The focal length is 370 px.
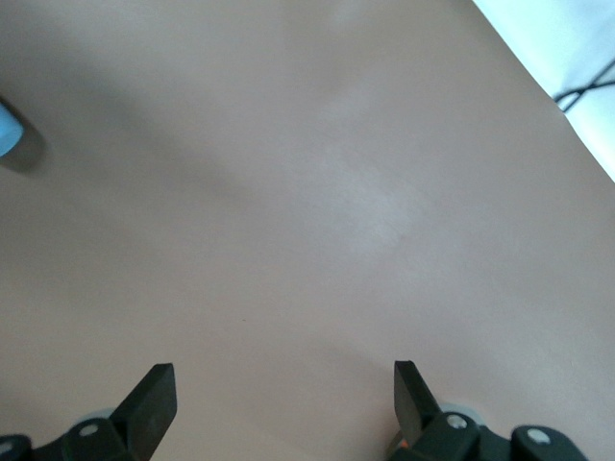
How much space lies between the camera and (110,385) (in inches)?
20.52

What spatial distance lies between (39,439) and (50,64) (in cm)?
50.5

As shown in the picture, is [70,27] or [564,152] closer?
[70,27]

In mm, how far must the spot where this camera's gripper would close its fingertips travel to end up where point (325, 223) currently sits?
352

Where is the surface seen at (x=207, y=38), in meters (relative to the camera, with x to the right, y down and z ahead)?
(-0.121, -0.227, 0.433)

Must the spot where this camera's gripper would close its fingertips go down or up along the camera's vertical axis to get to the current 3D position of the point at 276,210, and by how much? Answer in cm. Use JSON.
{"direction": "up", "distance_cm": 8.8}

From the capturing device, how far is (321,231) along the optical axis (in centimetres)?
50.9

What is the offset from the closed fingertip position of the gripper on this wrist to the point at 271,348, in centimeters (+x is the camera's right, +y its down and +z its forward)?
(-4.5, 11.0, 37.7)

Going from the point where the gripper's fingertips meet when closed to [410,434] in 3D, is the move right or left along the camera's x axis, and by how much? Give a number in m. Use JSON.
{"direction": "right", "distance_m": 0.044}

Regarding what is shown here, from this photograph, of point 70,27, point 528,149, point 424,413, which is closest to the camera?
point 424,413

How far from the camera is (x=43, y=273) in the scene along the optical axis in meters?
0.472

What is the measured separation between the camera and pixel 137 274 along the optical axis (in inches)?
19.25

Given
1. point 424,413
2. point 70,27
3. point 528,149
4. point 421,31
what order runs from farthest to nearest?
1. point 528,149
2. point 421,31
3. point 70,27
4. point 424,413

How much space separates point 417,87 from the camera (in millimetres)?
479

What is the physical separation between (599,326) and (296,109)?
1.983ft

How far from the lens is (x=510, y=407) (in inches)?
24.74

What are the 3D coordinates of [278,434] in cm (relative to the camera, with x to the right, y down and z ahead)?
(-5.0, 31.8, 57.9)

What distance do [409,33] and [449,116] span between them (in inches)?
4.62

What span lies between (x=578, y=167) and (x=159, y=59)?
58.7cm

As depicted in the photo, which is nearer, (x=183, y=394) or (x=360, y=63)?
(x=360, y=63)

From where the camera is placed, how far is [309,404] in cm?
57.4

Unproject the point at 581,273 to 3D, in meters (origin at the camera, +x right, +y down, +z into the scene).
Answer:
(0.430, 0.065, 0.582)

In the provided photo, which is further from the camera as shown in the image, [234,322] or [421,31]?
[234,322]

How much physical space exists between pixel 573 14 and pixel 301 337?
22.38 inches

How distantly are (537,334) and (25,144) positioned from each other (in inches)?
30.43

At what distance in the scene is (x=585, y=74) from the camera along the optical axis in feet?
1.654

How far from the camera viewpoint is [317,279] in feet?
1.722
